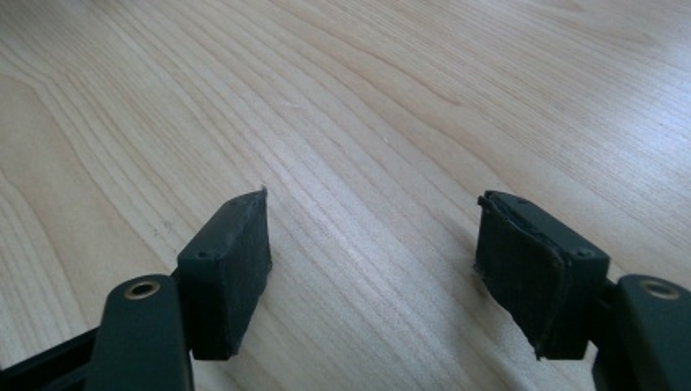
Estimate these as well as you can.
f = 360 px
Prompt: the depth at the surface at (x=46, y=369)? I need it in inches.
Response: 2.2 in or so.

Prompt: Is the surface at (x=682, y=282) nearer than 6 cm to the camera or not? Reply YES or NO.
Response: NO

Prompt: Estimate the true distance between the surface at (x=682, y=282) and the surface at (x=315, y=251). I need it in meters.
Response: 0.108 m or so.

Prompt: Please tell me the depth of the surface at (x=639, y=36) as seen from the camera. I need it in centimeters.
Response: Close to 15.9 cm.

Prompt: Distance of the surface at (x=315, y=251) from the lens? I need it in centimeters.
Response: Depth: 10.8 cm.

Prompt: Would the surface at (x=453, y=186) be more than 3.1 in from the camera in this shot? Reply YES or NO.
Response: YES

